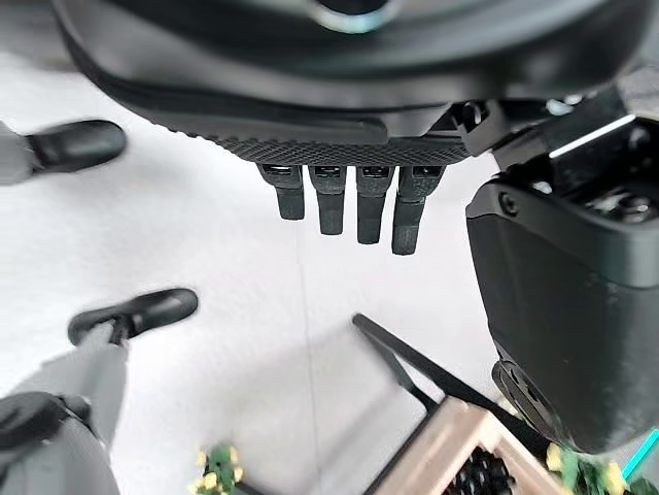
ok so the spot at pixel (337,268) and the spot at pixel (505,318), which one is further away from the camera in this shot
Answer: the spot at pixel (337,268)
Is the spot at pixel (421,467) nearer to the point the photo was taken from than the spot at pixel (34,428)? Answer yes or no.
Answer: no
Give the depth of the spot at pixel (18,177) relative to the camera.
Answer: about 16.6 inches
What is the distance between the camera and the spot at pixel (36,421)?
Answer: about 7.7 inches
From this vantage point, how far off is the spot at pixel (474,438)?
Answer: about 15.1 inches
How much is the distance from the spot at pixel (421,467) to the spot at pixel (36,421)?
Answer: about 15.7 inches
